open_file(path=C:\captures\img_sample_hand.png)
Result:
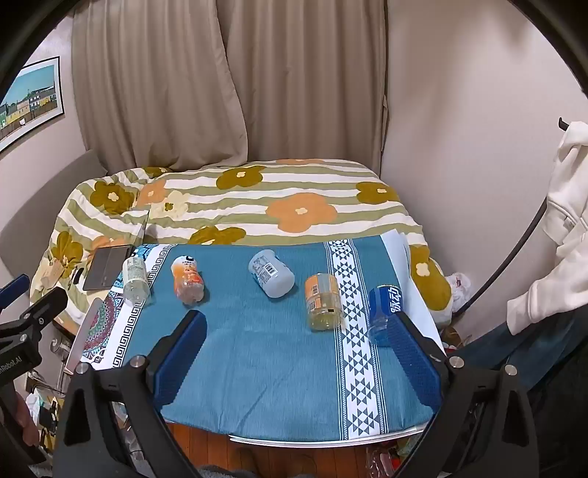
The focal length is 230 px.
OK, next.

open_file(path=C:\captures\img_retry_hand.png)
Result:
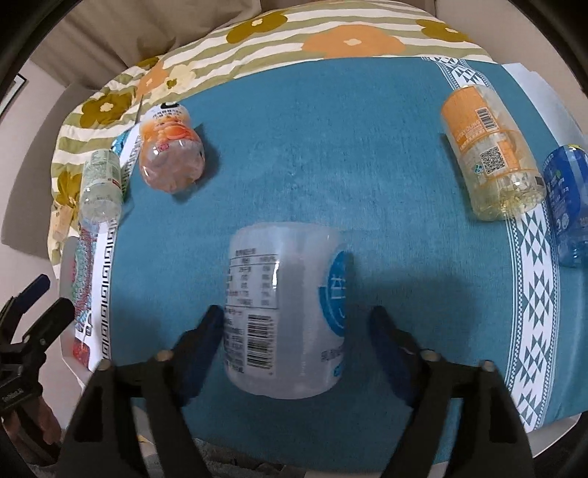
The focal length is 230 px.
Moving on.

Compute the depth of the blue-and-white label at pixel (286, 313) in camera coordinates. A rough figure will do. approximately 85 mm
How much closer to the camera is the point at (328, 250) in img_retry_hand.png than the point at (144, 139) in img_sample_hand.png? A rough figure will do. 1115 mm
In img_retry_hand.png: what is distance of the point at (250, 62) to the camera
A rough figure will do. approximately 504 mm
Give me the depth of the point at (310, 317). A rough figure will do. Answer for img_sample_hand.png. approximately 347 mm
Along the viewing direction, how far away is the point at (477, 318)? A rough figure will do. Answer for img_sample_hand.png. approximately 617 mm
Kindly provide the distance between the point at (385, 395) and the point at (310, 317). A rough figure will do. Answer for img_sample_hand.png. approximately 179 mm
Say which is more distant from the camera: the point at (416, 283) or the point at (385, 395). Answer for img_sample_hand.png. the point at (416, 283)
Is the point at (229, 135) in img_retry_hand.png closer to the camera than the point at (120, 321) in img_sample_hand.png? yes
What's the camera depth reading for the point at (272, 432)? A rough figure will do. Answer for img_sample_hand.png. approximately 241 mm
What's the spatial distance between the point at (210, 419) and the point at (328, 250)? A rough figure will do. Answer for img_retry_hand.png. approximately 171 mm
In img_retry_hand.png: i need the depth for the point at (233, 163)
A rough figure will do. approximately 183 mm
